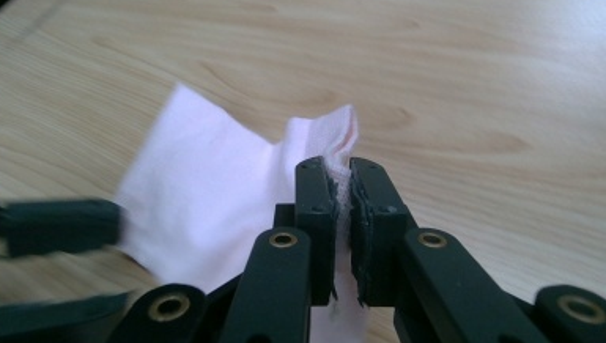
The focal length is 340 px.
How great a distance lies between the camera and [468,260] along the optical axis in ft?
0.210

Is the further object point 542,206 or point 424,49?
point 424,49

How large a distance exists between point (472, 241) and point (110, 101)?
23.1 cm

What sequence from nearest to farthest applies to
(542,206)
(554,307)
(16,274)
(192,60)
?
1. (554,307)
2. (542,206)
3. (16,274)
4. (192,60)

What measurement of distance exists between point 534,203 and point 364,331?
84mm

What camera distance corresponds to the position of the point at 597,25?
0.162 m

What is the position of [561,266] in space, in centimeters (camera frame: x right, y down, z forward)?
(9.2, 3.4, 11.9)

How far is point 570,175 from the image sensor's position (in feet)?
0.436

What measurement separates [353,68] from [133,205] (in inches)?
5.24

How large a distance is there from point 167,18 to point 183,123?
14.9cm

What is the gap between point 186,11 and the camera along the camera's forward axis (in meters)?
0.261

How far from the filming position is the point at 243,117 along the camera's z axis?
193 millimetres

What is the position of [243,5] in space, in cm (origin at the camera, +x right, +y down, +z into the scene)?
(-4.3, -12.0, 24.6)

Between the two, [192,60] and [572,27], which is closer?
[572,27]

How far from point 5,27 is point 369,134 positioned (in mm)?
371

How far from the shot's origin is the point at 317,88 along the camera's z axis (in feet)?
0.619

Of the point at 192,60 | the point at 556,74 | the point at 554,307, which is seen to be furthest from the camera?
the point at 192,60

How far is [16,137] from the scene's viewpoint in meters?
0.239

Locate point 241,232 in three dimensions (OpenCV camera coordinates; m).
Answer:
(-0.022, 0.022, 0.126)

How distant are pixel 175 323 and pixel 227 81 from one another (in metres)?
0.179

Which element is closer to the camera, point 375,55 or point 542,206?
point 542,206

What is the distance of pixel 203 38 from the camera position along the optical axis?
0.238m

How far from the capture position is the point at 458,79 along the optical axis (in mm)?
168
